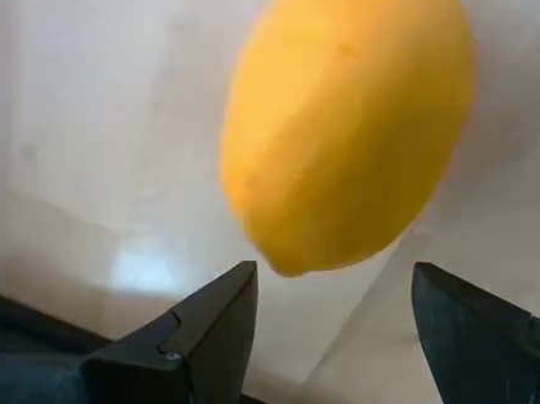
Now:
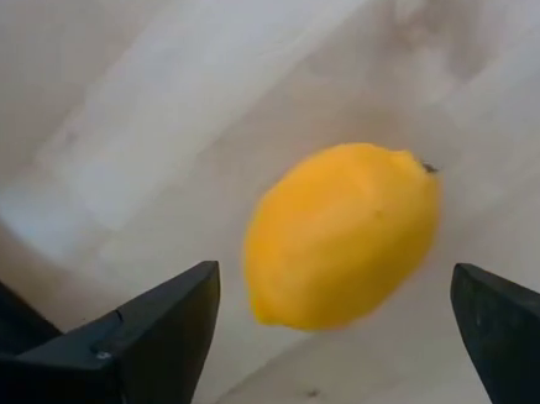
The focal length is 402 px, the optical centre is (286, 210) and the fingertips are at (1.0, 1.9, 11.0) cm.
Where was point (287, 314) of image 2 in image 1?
[293, 254]
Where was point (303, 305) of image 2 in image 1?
[306, 234]
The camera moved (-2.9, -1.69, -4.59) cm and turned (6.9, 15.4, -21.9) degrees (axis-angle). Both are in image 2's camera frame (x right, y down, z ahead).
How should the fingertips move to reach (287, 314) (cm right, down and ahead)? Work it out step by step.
Match in image 1: (293, 254)
Lens distortion: small
Without the rotation = (293, 254) rotated by (-6.9, -15.4, 21.9) degrees = (156, 284)
Parallax in x = 156 - 287 = -131 px
Pixels from centre = 156 - 286 = -130 px
Depth = (focal length * move right - pixels from centre * move ahead) / parallax = (402 * (-2.9) - (-130) * (-4.59)) / (-131) = (-1165.8 - 596.7) / (-131) = -1762.5 / (-131) = 13.5 cm
Right of the camera = (x - centre x) * depth / focal length = (287 - 286) * 13.5 / 402 = 0.0 cm
Down from the camera = (y - centre y) * depth / focal length = (314 - 210) * 13.5 / 402 = 3.5 cm
Offset = (right, down, depth) - fingertips = (0.0, 3.5, 13.5) - (1.0, 1.9, 11.0) = (-1.0, 1.6, 2.5) cm
Is that point where the fingertips would close? no
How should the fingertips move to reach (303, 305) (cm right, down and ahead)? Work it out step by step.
Match in image 1: (306, 234)
Lens distortion: small
Without the rotation = (306, 234) rotated by (-6.9, -15.4, 21.9) degrees = (178, 268)
Parallax in x = 178 - 303 = -125 px
Pixels from centre = 178 - 286 = -108 px
Depth = (focal length * move right - pixels from centre * move ahead) / parallax = (402 * (-2.9) - (-108) * (-4.59)) / (-125) = (-1165.8 - 495.72) / (-125) = -1661.52 / (-125) = 13.3 cm
Right of the camera = (x - centre x) * depth / focal length = (303 - 286) * 13.3 / 402 = 0.6 cm
Down from the camera = (y - centre y) * depth / focal length = (305 - 210) * 13.3 / 402 = 3.1 cm
Offset = (right, down, depth) - fingertips = (0.6, 3.1, 13.3) - (1.0, 1.9, 11.0) = (-0.4, 1.2, 2.3) cm
Is that point where the fingertips would close? no
